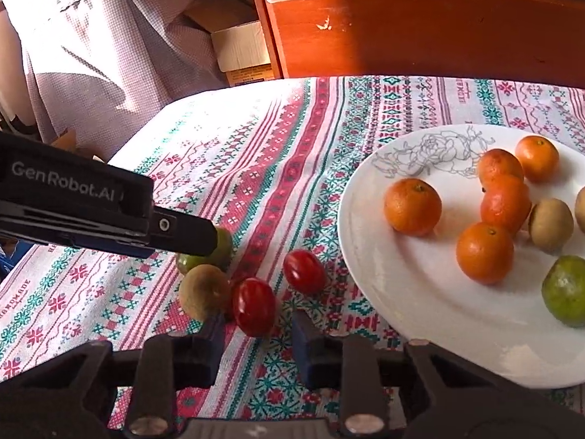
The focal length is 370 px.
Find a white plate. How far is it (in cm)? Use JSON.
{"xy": [502, 328], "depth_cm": 12.9}
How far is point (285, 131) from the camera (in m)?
0.32
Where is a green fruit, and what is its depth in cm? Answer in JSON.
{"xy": [185, 266], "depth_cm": 19.6}
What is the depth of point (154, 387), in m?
0.07
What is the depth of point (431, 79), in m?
0.30
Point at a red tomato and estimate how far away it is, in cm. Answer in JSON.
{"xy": [254, 299], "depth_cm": 16.9}
